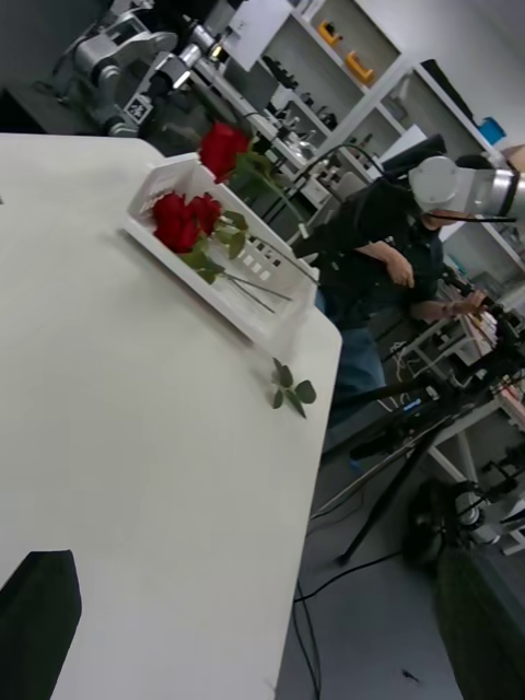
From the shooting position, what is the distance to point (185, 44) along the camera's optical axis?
193.4cm

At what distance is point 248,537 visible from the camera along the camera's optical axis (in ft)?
1.645

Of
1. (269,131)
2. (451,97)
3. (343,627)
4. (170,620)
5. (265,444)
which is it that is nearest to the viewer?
(170,620)

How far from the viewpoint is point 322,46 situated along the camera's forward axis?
16.430ft

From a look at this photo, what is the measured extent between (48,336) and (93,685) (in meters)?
0.336

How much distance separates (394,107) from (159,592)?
237.11 inches

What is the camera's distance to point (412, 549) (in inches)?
84.13

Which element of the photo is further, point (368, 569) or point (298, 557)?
point (368, 569)

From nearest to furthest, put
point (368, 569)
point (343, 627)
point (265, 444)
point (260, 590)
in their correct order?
point (260, 590), point (265, 444), point (343, 627), point (368, 569)

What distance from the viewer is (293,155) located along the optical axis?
271.4 cm

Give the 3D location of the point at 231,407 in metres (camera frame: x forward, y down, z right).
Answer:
(0.632, 0.084, -0.042)

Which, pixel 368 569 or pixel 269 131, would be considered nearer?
pixel 368 569

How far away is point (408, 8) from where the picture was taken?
4.776 meters

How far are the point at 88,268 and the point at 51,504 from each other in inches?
13.79

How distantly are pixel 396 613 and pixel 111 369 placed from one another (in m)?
1.884

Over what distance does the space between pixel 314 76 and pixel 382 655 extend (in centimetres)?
576.0

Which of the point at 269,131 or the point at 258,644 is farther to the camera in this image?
the point at 269,131

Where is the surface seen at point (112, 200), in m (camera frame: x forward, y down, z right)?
(0.773, -0.271, -0.268)

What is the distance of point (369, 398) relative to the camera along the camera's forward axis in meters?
1.604

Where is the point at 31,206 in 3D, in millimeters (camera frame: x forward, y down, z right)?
(608, -206, -327)

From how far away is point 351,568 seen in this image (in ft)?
5.935

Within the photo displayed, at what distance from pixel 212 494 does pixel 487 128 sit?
5.940m

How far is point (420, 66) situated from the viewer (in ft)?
16.236
